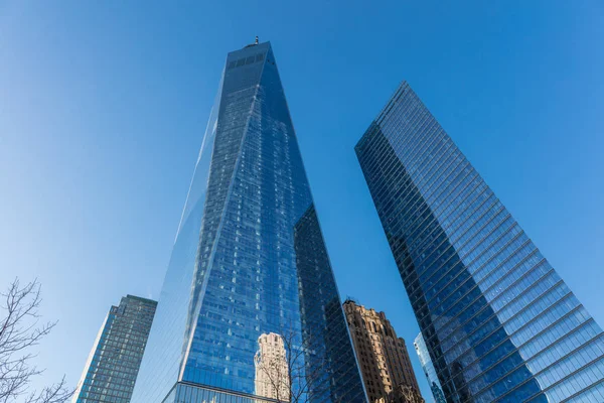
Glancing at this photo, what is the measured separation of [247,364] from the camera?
79688 millimetres

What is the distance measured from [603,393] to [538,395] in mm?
11332

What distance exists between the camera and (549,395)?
3012 inches

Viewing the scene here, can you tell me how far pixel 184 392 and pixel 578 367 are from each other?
219ft

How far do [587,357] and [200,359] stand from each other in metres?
66.8

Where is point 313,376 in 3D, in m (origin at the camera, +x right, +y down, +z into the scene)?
(0.38, 5.67, 13.99)

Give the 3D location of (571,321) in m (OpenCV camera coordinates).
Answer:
(49.26, 22.01, 78.81)

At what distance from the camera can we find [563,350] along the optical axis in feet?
255

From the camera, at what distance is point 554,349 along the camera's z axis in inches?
3120

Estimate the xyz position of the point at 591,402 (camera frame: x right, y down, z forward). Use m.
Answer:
(47.02, 32.63, 70.00)

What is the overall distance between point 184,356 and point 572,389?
66743 mm

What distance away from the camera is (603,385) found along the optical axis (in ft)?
229

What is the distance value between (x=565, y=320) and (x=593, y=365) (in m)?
8.88

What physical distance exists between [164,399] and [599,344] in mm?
75023

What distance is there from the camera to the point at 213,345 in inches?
3110

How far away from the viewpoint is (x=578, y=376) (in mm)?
73750

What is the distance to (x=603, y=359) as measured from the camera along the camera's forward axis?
237 feet

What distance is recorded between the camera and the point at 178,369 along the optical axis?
73.1 meters
